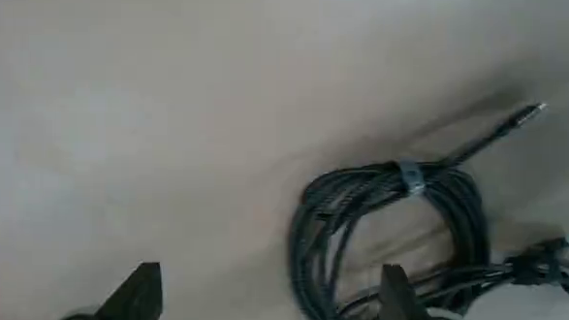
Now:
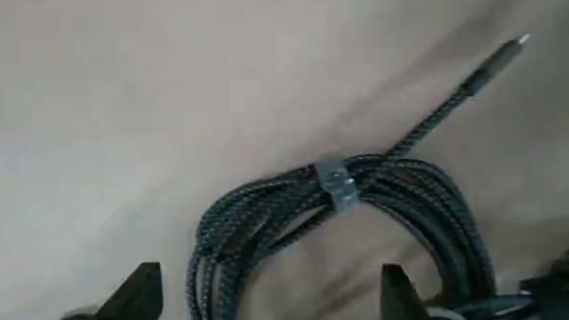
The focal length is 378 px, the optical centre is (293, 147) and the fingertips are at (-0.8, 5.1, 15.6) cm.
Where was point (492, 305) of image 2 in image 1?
[486, 269]
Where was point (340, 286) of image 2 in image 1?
[390, 245]
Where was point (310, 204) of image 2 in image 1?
[386, 187]
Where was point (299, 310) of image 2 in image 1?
[358, 258]
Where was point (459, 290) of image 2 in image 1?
[467, 258]
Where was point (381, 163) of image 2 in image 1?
[437, 169]
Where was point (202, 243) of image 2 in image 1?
[308, 202]
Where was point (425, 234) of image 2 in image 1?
[452, 219]
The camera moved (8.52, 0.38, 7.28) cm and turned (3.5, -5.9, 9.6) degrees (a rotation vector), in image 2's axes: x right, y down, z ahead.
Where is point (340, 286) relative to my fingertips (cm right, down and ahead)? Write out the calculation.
Same point in image 1: (390, 245)
Lens distortion: small
With the camera's turn undone = (390, 245) rotated by (-3.5, 5.9, -9.6) degrees = (453, 252)
Shift in x = 453 - 340 = 113 px
Pixels from centre = 453 - 293 = 160 px
Depth = (focal length × move right - pixels from centre × move ahead) / shift = (378 × 8.52 - 160 × 7.28) / 113 = (3220.56 - 1164.8) / 113 = 2055.76 / 113 = 18.2 cm
Right of the camera = (x - centre x) × depth / focal length = (340 - 293) × 18.2 / 378 = 2.3 cm
Down from the camera = (y - centre y) × depth / focal length = (286 - 147) × 18.2 / 378 = 6.7 cm
Offset = (right, down, depth) - fingertips = (2.3, 6.7, 18.2) - (-0.8, 5.1, 15.6) = (3.1, 1.6, 2.6) cm
Is that point where the fingertips would close? no
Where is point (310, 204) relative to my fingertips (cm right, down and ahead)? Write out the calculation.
Same point in image 1: (386, 187)
Lens distortion: small
With the camera's turn undone = (386, 187) rotated by (-3.5, 5.9, -9.6) degrees = (437, 192)
Shift in x = 437 - 310 = 127 px
Pixels from centre = 437 - 293 = 144 px
Depth = (focal length × move right - pixels from centre × move ahead) / shift = (378 × 8.52 - 144 × 7.28) / 127 = (3220.56 - 1048.32) / 127 = 2172.24 / 127 = 17.1 cm
Right of the camera = (x - centre x) × depth / focal length = (310 - 293) × 17.1 / 378 = 0.8 cm
Down from the camera = (y - centre y) × depth / focal length = (204 - 147) × 17.1 / 378 = 2.6 cm
Offset = (right, down, depth) - fingertips = (0.8, 2.6, 17.1) - (-0.8, 5.1, 15.6) = (1.6, -2.5, 1.5) cm
Is that point where the fingertips would close? no
